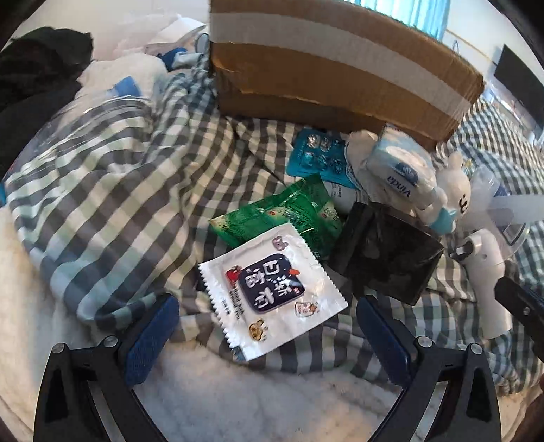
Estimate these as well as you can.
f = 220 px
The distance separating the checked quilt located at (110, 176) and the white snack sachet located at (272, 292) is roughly 4.1 in.
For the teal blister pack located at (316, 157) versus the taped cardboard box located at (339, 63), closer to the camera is the taped cardboard box.
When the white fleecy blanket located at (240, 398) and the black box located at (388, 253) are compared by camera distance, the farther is the black box.
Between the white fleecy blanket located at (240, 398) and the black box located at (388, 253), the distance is 4.3 in.
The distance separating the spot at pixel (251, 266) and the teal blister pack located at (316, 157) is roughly 4.8 in.
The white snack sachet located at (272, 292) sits 4.3 in from the camera.
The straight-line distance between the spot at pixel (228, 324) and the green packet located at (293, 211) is 3.3 in.
